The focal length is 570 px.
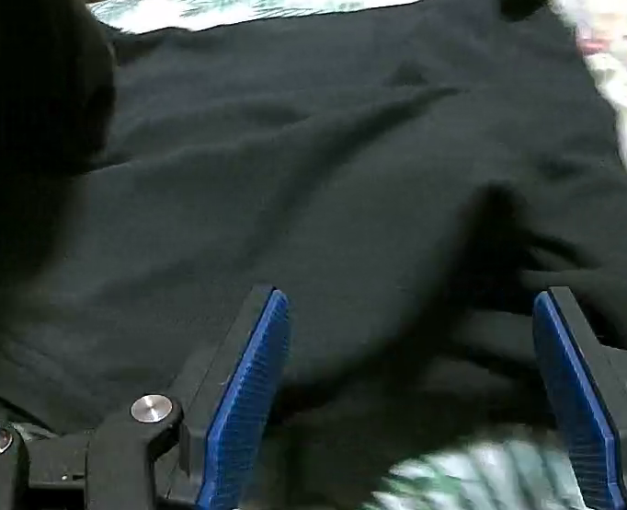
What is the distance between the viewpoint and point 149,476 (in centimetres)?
7.0

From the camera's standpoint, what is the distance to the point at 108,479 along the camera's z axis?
0.068 metres

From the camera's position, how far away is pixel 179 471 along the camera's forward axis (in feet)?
0.244

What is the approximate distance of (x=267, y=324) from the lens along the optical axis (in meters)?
0.106

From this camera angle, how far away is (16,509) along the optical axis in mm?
65

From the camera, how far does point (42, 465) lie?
76 millimetres

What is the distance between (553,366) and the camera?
95 mm

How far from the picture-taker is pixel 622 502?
0.205 feet
